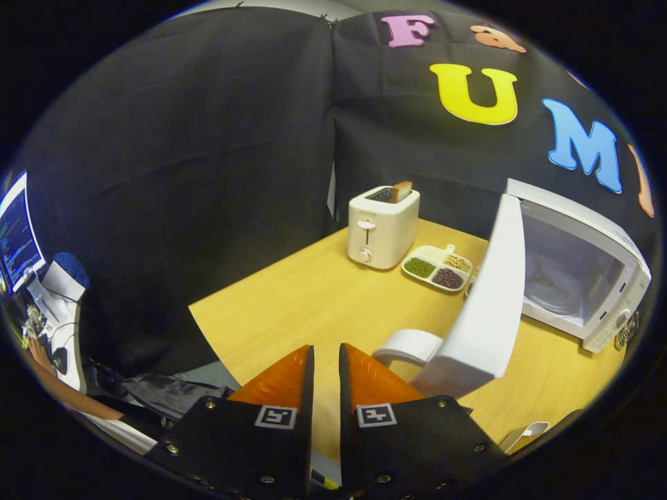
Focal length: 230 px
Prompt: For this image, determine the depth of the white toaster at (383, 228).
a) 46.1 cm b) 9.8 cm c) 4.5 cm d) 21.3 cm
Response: a) 46.1 cm

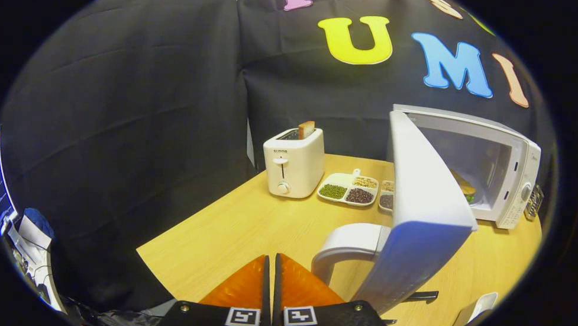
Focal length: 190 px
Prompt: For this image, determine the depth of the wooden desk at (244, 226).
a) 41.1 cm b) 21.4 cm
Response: a) 41.1 cm

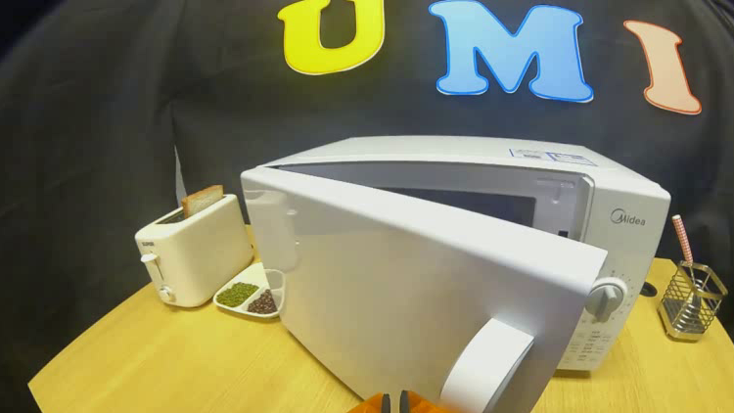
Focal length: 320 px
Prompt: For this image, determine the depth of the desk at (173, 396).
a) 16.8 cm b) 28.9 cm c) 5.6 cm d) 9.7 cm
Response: b) 28.9 cm

